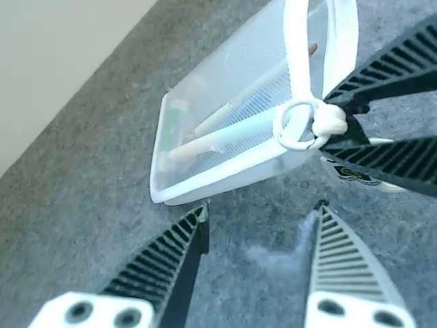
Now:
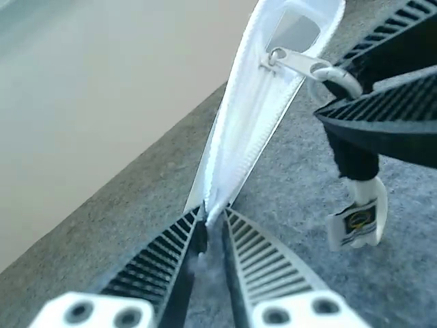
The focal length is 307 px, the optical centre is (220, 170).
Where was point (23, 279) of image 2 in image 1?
[6, 209]
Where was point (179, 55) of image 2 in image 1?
out of view
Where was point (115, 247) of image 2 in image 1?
[97, 172]
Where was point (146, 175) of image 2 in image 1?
[108, 96]
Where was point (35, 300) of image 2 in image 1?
[28, 226]
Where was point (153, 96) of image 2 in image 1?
[101, 6]
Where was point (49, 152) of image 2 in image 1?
out of view
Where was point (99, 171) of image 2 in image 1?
[57, 96]
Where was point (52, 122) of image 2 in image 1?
out of view
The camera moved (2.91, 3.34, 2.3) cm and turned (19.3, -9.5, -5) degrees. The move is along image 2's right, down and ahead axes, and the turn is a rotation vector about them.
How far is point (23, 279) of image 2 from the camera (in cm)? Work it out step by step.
Match in image 1: (6, 209)
Lens distortion: small
Corrected for the turn = (6, 209) rotated by (-19.3, 9.5, 5) degrees = (53, 296)
Parallax in x = 53 − 23 = 30 px
Pixels from centre = 53 − 220 = -167 px
Depth = (focal length × move right − pixels from centre × move ahead) / parallax = (307 × 2.91 − (-167) × 2.3) / 30 = (893.37 − (-384.1)) / 30 = 1277.47 / 30 = 42.6 cm
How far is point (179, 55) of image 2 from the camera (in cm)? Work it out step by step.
Match in image 1: out of view, so can't triangulate
Depth ≈ 44.6 cm
